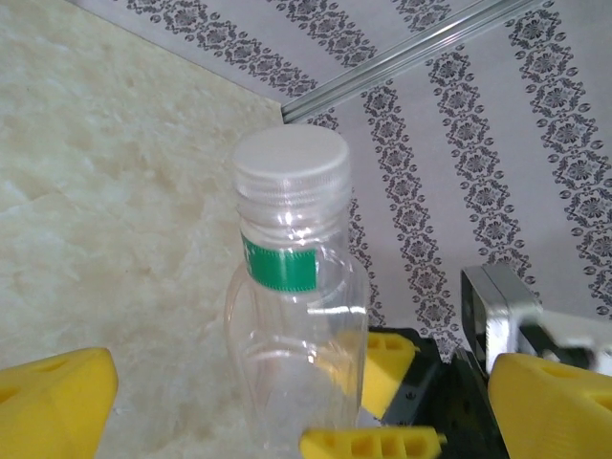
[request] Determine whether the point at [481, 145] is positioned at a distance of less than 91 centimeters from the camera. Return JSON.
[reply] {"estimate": true}
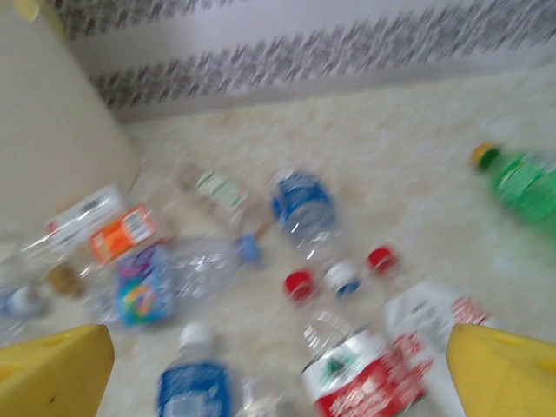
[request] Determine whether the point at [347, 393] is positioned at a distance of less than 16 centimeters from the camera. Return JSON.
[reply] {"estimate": false}
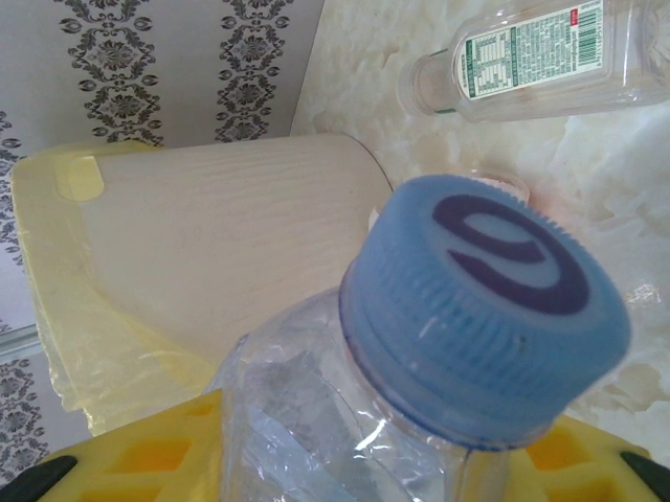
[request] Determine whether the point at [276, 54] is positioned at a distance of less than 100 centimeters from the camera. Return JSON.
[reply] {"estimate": true}
